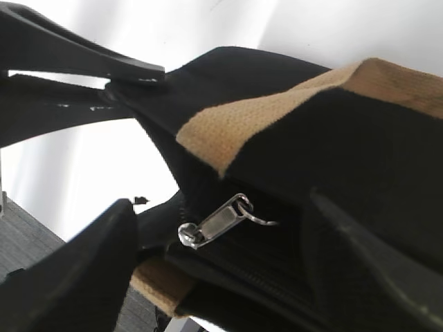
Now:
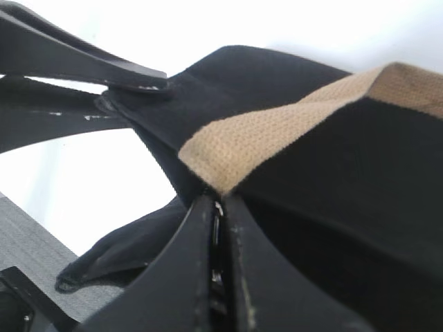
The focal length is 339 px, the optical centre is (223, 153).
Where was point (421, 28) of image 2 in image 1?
[404, 27]
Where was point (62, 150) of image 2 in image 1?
[65, 153]
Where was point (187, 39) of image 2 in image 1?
[183, 43]
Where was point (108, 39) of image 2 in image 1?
[107, 45]
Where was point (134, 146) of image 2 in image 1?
[134, 148]
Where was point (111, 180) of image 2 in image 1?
[112, 181]
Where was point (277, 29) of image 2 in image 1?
[268, 31]
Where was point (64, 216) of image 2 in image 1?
[68, 217]
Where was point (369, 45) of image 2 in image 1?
[355, 44]
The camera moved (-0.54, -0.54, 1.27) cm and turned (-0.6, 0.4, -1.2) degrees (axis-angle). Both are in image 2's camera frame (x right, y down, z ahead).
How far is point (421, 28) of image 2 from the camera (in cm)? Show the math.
Match in image 1: (404, 27)
Lens distortion: small
Without the rotation = (404, 27) rotated by (0.6, -0.4, 1.2) degrees = (404, 27)
Disparity in x = 404 - 421 = -17 px
Pixels from centre = 404 - 223 = 181 px
Depth = (focal length · move right - pixels from centre · move ahead) / disparity = (339 · (-0.54) - 181 · 1.27) / (-17) = (-183.06 - 229.87) / (-17) = -412.93 / (-17) = 24.3 cm
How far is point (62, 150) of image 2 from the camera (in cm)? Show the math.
Match in image 1: (65, 153)
Lens distortion: small
Without the rotation = (65, 153) rotated by (0.6, -0.4, 1.2) degrees = (62, 146)
Disparity in y = 146 - 150 = -4 px, too small to triangulate
Estimated depth ≈ 43.1 cm
